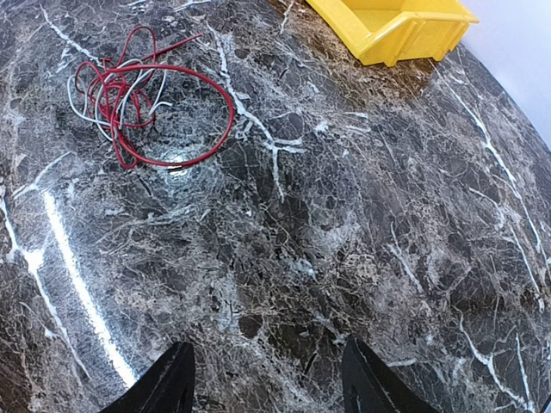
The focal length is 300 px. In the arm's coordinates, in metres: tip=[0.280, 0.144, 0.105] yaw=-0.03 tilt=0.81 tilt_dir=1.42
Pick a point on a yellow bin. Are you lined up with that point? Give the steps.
Yellow bin: pixel (387, 32)
Going straight down, the gripper lands at: (251, 336)
Gap right in the picture ≈ 0.114 m
Gap up in the picture ≈ 0.245 m
Picture right, in the arm's axes = (cos(yaw), sin(yaw)) = (cos(-0.03), sin(-0.03)) = (1.000, -0.030)
Picture up, in the arm's axes = (-sin(yaw), cos(yaw)) = (0.030, 1.000)
Move = gap right × picture right + gap up × picture up = 0.114 × (1.000, -0.030) + 0.245 × (0.030, 1.000) = (0.121, 0.242) m
Target = tip + move = (0.280, 0.144) + (0.121, 0.242) = (0.401, 0.386) m
Length of the move = √(0.121² + 0.242²) = 0.271 m
Lined up (within 0.02 m)? 0.271 ≥ 0.02, so no
